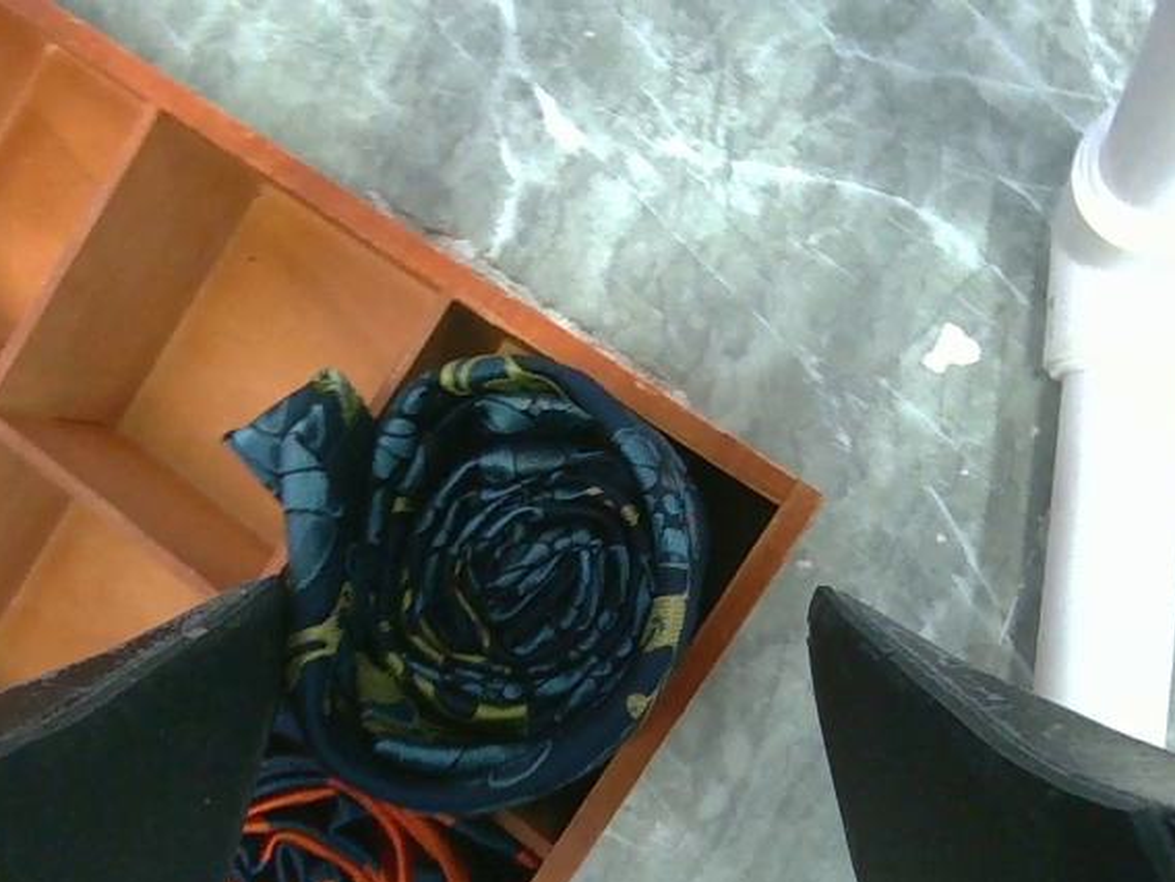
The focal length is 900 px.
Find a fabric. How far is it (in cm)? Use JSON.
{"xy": [499, 549], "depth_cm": 16.3}
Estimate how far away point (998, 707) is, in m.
0.094
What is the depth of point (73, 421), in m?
0.234
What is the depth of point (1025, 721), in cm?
9.0
